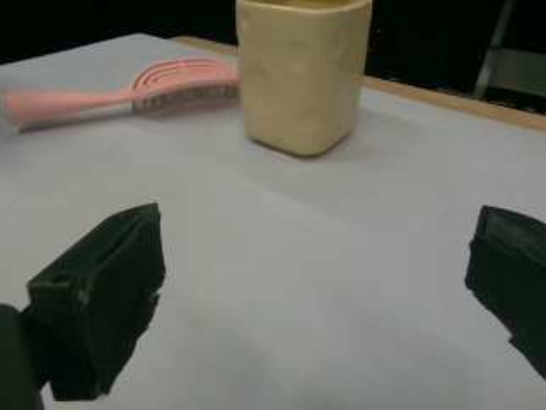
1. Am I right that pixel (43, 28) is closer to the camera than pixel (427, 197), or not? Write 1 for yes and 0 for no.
0
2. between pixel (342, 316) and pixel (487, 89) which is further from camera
pixel (487, 89)
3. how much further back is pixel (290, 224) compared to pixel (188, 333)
6.2 centimeters
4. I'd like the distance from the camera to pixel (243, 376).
15.9 centimeters
